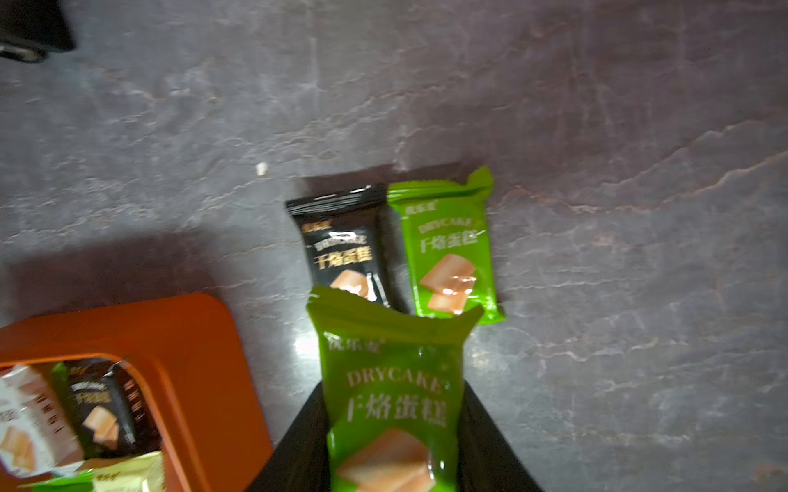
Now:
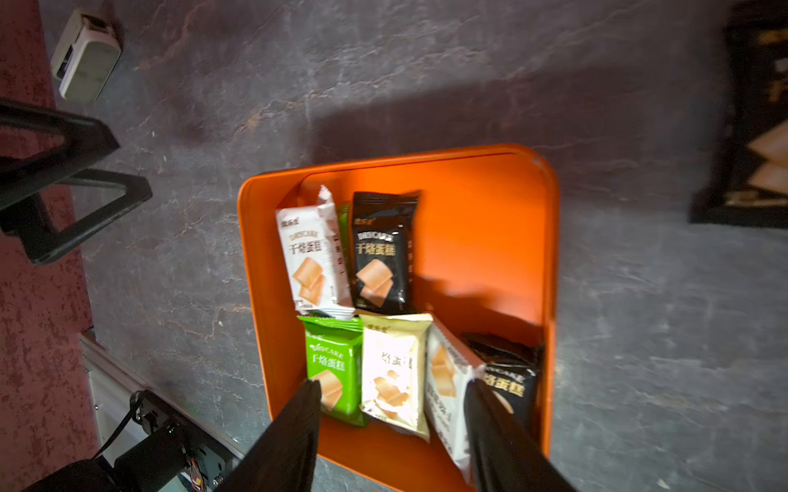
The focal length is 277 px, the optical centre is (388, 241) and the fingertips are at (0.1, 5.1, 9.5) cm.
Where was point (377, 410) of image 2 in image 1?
out of view
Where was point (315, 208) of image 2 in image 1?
[2, 379]
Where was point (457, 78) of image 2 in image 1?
[136, 230]
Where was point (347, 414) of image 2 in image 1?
out of view
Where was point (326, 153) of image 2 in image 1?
[33, 297]
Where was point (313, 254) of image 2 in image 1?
[14, 422]
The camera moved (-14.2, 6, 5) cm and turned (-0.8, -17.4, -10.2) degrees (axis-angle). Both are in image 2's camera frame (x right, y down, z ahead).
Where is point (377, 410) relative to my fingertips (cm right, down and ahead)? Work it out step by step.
Same point in image 1: out of view, so can't triangulate
Depth ≈ 19.7 cm
Right of the camera ≈ -0.8 cm
Down from the camera ≈ 11.2 cm
From the fingertips = (right, down, depth) − fingertips = (-0.8, 11.2, 19.7) − (0.1, 5.1, 9.5) = (-0.9, 6.1, 10.2) cm
Between the fingers? no
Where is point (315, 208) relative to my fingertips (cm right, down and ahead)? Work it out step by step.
Same point in image 1: (2, 379)
Lens distortion: small
Without the rotation = (2, 379) rotated by (0.8, 17.4, 10.2) degrees = (169, 292)
Shift in x = 169 − 315 = -146 px
Pixels from centre = 169 − 388 = -219 px
Depth = (focal length × move right − pixels from centre × move ahead) / shift = (277 × (-14.2) − (-219) × 5) / (-146) = (-3933.4 − (-1095)) / (-146) = -2838.4 / (-146) = 19.4 cm
Right of the camera ≈ -5.1 cm
Down from the camera ≈ -2.1 cm
From the fingertips = (right, down, depth) − fingertips = (-5.1, -2.1, 19.4) − (0.1, 5.1, 9.5) = (-5.2, -7.2, 9.9) cm
Between the fingers? no
